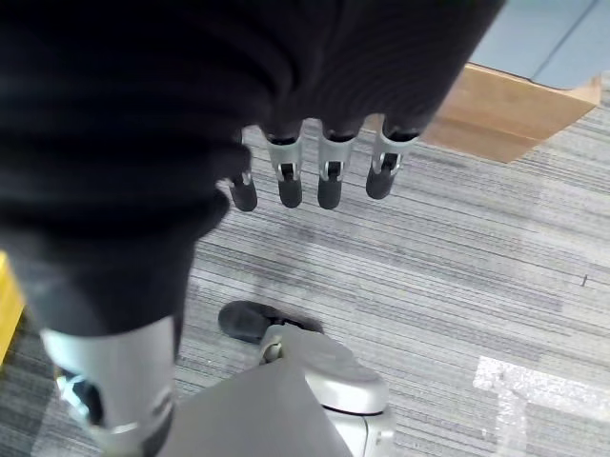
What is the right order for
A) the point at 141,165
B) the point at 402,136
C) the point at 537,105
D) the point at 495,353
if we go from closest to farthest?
the point at 141,165
the point at 402,136
the point at 537,105
the point at 495,353

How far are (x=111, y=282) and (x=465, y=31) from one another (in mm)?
90

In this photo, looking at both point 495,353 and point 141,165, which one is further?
point 495,353

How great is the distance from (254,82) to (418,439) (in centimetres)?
59.9

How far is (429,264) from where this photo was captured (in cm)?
54.0

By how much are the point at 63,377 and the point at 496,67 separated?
0.506 metres

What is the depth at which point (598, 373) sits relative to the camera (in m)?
0.516

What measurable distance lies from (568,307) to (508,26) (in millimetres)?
482

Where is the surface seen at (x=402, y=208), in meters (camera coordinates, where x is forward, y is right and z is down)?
(0.553, 0.206, -0.067)

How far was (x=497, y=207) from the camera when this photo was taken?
1.824 ft

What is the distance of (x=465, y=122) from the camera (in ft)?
1.607

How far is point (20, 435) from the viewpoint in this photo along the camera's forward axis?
19.90 inches

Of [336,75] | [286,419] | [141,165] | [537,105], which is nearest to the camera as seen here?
[141,165]

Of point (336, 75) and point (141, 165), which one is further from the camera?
point (336, 75)

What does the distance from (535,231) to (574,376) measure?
259 mm

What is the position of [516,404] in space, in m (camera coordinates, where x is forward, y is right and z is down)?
(0.510, 0.383, 0.271)

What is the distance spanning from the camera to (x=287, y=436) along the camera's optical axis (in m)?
0.161

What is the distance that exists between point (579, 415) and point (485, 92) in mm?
561

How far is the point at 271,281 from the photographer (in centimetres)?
52.3

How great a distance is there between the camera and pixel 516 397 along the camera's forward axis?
20.12 inches

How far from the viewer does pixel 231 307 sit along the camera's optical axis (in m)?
0.519

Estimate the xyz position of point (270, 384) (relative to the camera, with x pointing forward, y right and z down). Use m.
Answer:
(0.202, -0.014, 0.094)

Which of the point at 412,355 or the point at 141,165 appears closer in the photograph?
the point at 141,165
